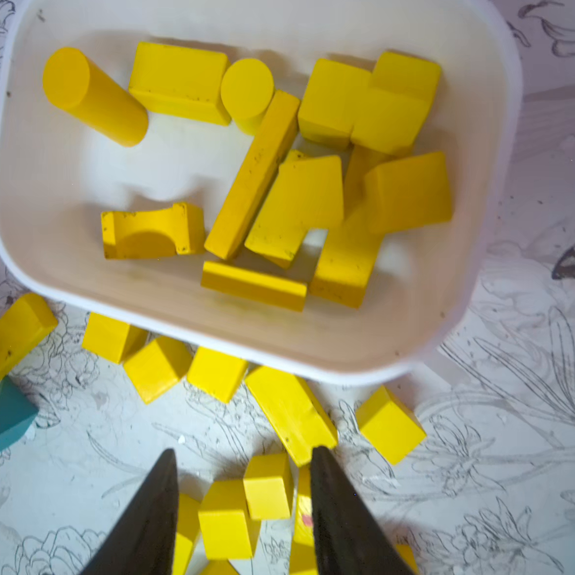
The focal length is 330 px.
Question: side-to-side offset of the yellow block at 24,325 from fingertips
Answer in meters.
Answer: 0.164 meters to the left

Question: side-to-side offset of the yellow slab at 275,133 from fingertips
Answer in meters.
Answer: 0.016 meters to the right

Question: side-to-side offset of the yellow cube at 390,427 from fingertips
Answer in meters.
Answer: 0.079 meters to the right

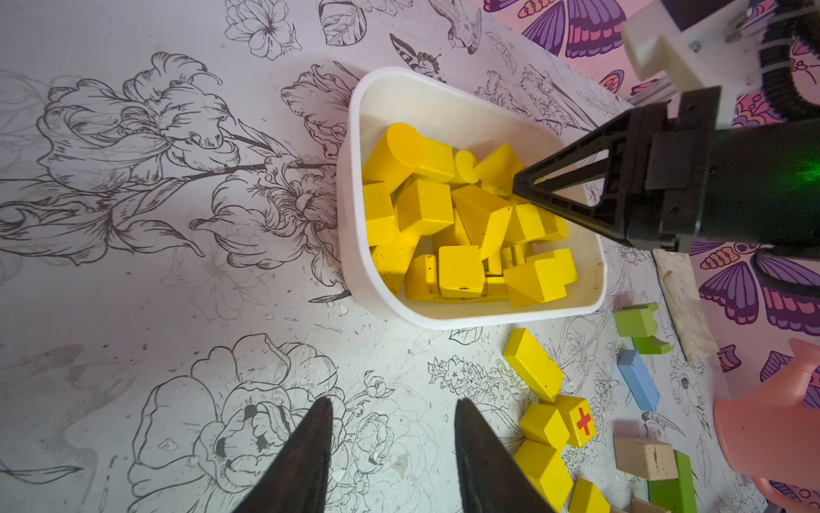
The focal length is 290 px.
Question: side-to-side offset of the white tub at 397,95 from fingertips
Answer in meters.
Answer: 0.001 meters to the right

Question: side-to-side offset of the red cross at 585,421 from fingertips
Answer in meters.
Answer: 0.166 meters to the right

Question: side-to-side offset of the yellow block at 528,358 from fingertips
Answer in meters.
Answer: 0.118 meters to the right

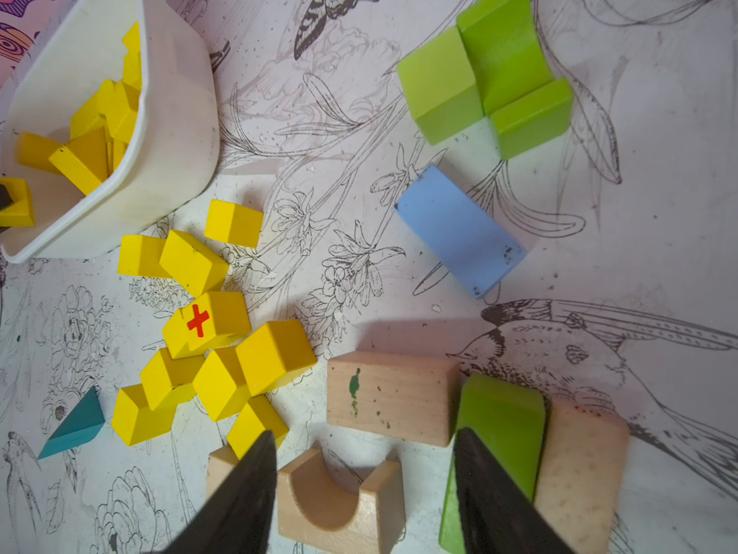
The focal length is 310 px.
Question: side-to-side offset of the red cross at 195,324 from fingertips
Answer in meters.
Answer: 0.112 meters to the left

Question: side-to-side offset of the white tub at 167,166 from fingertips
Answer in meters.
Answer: 0.137 meters to the left

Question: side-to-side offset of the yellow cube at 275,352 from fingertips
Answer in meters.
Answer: 0.050 meters to the left

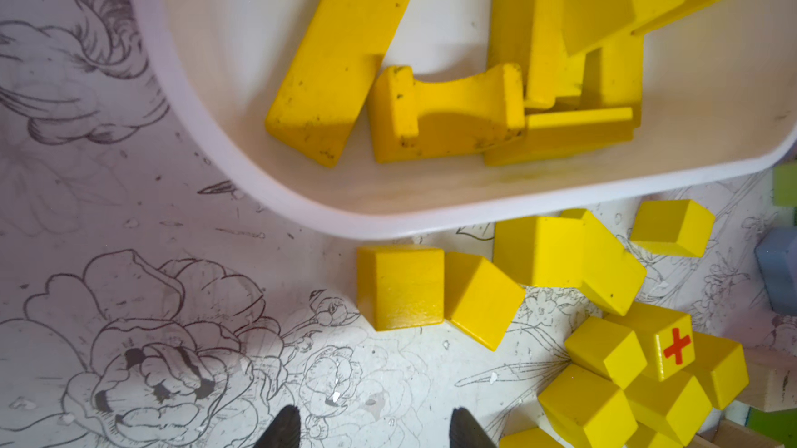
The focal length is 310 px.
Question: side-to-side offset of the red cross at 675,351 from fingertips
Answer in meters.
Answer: 0.163 meters to the right

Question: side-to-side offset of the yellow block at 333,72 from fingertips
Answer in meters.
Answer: 0.016 meters to the left

